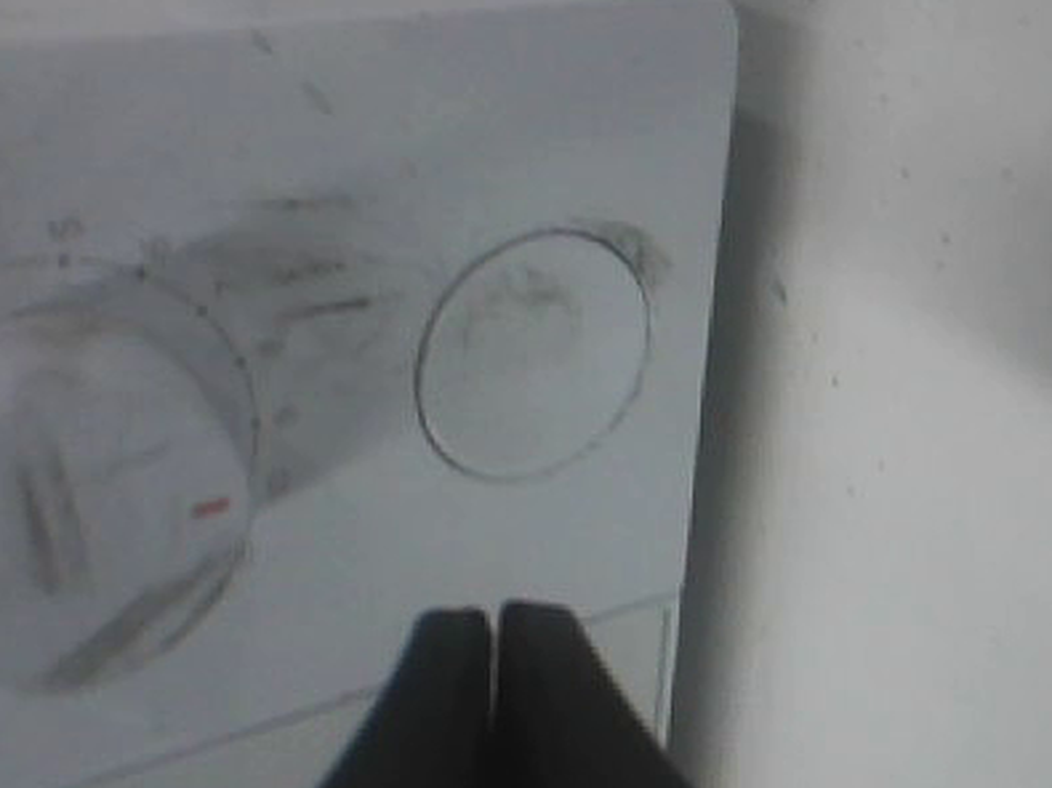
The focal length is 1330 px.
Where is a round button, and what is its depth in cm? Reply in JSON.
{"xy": [536, 363], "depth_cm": 17.6}
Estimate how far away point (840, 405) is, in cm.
19.9
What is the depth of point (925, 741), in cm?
19.6
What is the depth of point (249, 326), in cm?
15.4
